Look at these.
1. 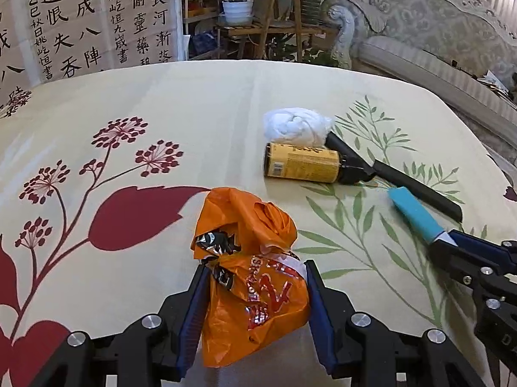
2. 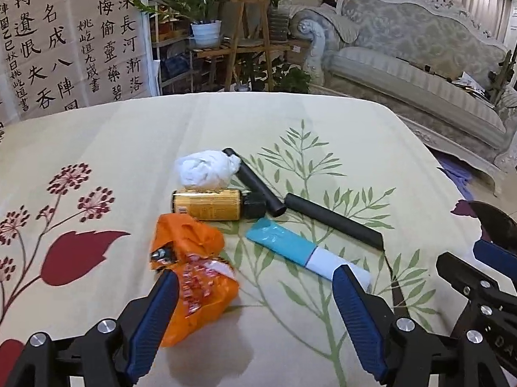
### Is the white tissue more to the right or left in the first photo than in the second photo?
right

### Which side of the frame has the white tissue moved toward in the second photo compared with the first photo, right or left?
left

